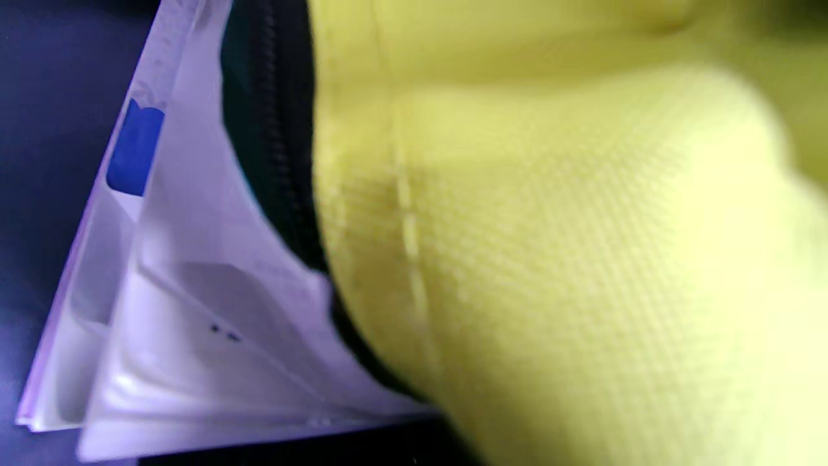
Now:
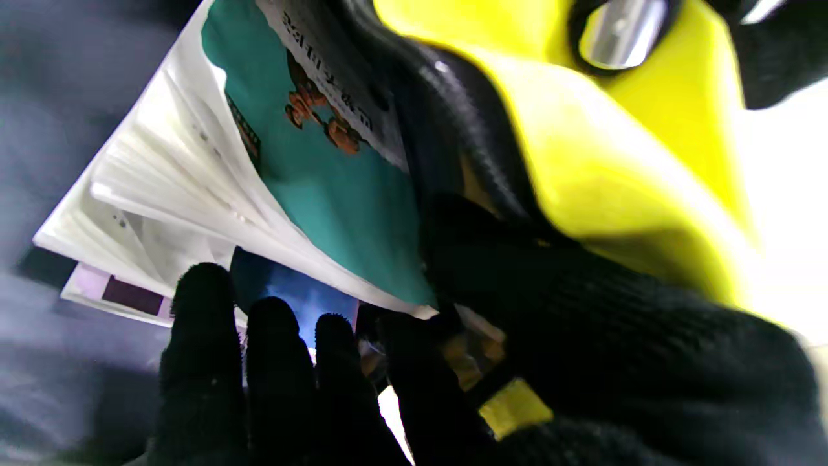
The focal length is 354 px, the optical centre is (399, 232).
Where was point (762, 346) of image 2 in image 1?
out of view
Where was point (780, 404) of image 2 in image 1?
on the gripper
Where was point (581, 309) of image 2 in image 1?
on the gripper
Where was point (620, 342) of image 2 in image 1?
on the gripper
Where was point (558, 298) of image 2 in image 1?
on the gripper
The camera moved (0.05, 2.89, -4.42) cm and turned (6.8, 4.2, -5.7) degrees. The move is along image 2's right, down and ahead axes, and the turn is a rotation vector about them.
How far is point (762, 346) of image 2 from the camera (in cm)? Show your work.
In image 1: out of view, so can't triangulate
Depth: about 4.6 cm
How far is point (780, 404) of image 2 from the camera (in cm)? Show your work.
In image 1: it moves with the camera, so can't triangulate
Depth: about 4.4 cm
